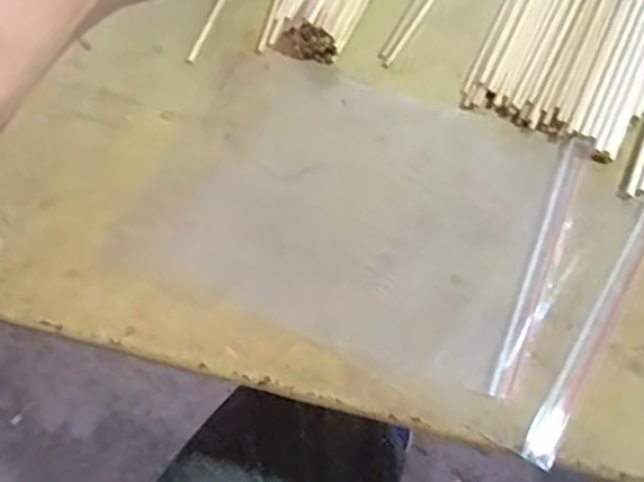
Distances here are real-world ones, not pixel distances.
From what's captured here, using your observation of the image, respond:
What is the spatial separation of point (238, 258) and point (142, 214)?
67 mm

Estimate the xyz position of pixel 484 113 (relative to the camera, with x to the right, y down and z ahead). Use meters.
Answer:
(0.098, -0.077, 0.410)

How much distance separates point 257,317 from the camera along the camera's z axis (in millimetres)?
374

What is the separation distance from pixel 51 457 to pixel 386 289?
3.007ft

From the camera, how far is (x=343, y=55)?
1.459ft

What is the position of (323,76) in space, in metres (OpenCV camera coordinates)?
(0.002, -0.105, 0.441)

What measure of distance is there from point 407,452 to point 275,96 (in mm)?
771

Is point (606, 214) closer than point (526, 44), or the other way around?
point (606, 214)

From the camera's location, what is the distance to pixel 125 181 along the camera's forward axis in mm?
424

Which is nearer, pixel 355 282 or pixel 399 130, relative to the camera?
pixel 355 282

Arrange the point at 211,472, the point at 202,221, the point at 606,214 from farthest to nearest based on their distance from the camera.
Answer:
the point at 211,472 → the point at 202,221 → the point at 606,214

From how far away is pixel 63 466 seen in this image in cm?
109.4

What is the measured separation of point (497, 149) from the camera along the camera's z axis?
0.398m

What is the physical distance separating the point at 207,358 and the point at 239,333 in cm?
2.0

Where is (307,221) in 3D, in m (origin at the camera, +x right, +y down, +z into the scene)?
(-0.008, -0.011, 0.399)

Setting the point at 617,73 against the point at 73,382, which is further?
the point at 73,382

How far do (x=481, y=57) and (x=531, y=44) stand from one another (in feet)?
0.105

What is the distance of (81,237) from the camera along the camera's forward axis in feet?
1.348

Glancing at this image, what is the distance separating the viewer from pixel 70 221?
41.6 cm

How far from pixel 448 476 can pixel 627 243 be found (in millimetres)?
768

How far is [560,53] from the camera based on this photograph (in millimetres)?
412

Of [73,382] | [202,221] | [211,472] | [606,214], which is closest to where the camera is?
[606,214]

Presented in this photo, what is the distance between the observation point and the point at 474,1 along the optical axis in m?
0.451
